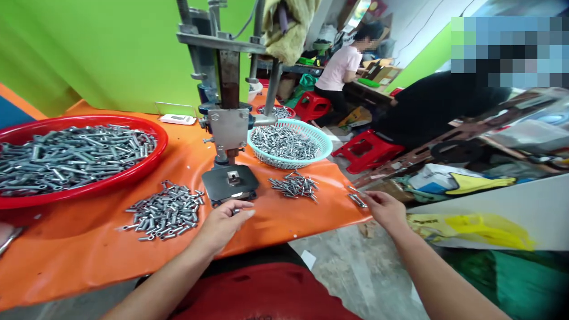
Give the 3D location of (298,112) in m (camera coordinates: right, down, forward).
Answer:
(0.189, -0.872, 1.995)

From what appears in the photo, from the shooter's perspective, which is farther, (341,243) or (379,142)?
(379,142)

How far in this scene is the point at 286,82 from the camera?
235.7 cm

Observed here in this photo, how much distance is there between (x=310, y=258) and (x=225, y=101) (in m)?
1.150

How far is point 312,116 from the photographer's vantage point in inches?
73.23

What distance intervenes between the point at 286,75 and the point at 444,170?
2623 mm

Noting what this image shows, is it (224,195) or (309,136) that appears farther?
(309,136)

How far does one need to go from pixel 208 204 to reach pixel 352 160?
4.668ft

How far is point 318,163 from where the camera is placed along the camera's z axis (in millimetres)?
531

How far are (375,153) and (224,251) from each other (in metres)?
1.485

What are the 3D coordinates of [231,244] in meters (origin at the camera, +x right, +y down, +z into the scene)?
(-0.111, 0.234, 0.281)

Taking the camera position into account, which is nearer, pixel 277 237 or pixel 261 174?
pixel 277 237

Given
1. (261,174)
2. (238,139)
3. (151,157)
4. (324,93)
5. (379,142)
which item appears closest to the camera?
(238,139)

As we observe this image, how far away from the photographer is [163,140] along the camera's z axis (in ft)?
1.043

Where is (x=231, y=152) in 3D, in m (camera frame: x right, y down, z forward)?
(-0.096, -0.017, 0.244)

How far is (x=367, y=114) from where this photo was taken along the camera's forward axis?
1.877 metres

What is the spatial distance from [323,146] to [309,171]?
0.465 ft

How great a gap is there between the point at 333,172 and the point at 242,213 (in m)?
0.361

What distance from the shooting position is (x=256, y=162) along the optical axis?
47.0 centimetres

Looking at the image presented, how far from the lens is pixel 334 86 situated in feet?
5.456

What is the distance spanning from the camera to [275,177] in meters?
0.442

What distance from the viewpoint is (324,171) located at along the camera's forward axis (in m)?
0.505

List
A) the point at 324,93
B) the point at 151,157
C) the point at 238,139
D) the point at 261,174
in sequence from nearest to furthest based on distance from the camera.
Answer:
the point at 238,139 → the point at 151,157 → the point at 261,174 → the point at 324,93
